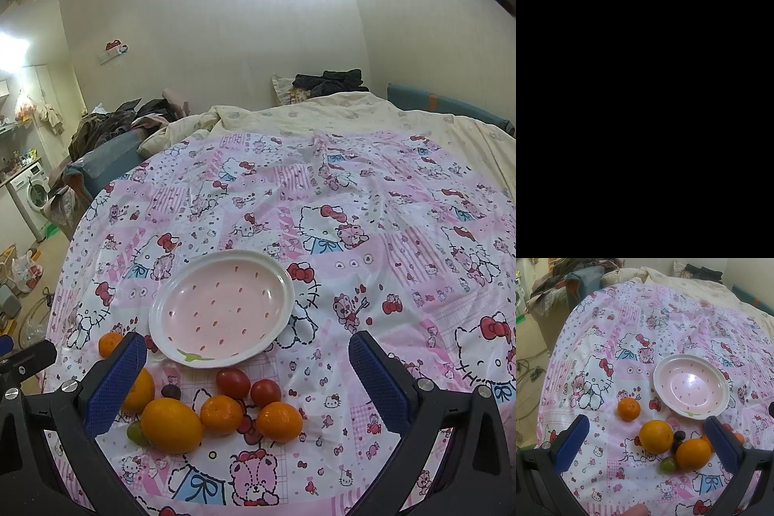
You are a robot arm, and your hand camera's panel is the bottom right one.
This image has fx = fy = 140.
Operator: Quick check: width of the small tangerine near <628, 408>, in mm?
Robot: It's about 45 mm across.
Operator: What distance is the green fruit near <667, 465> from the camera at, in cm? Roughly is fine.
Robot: Approximately 19 cm.
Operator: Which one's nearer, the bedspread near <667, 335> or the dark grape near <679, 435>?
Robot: Closer: the dark grape
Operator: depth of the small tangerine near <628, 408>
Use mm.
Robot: Roughly 243 mm.
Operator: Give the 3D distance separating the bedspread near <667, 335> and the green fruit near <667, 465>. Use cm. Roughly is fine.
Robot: Roughly 38 cm.
